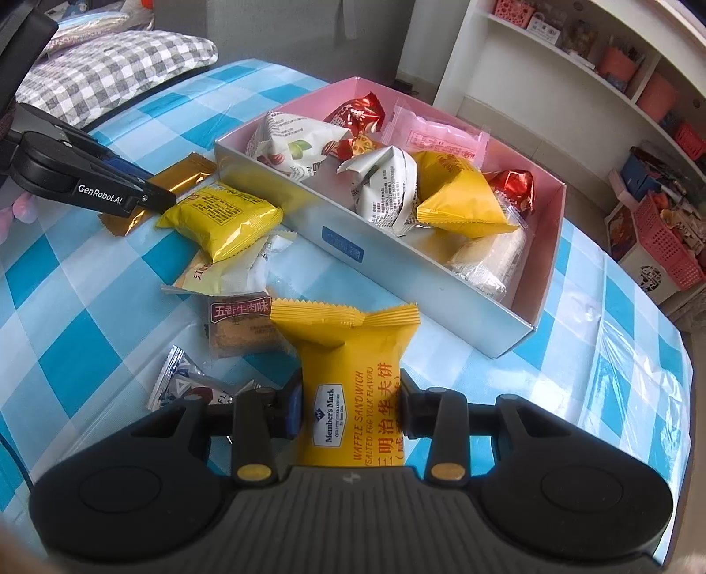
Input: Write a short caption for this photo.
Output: Robot gripper holding a packaged snack
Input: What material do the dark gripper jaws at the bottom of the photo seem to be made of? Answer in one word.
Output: Plastic
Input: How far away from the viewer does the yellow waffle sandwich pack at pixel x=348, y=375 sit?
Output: 0.120 metres
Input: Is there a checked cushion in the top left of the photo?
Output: Yes, a grey-and-white one
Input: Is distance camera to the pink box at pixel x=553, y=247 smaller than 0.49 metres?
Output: yes
